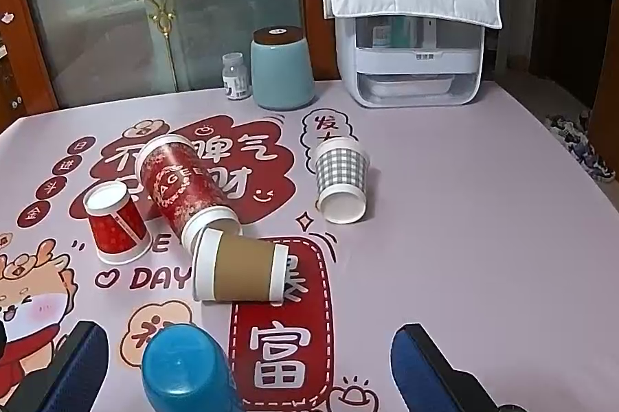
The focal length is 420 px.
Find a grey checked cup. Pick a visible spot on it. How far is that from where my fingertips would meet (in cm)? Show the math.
Where the fingertips would meet: pixel (253, 338), depth ≈ 12.9 cm
Grey checked cup: pixel (341, 180), depth ≈ 46.1 cm
Forward = object depth - fingertip depth = 46.1 - 12.9 = 33.2 cm
Right of the fingertips ≈ 10.1 cm
Down from the fingertips ≈ -8.3 cm
Straight-line distance = √(forward² + right² + down²) = √(33.2² + 10.1² + (-8.3)²) = 35.7 cm
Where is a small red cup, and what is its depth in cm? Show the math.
Location: (113, 224)
Opposite edges: (103, 182), (129, 261)
Size in pixels = √((129 - 103)² + (261 - 182)²) = 83 px
Real size ≈ 9.7 cm
Depth = focal length × real size / size in pixels = 420 × 9.7 / 83 = 49.1 cm
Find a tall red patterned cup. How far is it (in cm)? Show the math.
Location: (187, 190)
Opposite edges: (156, 206), (208, 170)
Size in pixels = √((208 - 156)² + (206 - 170)²) = 63 px
Real size ≈ 7.2 cm
Depth = focal length × real size / size in pixels = 420 × 7.2 / 63 = 48.0 cm
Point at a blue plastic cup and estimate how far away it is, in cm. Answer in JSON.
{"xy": [194, 393], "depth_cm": 23.8}
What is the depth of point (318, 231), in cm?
48.4
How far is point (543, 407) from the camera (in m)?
0.27
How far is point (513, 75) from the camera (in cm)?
278.5
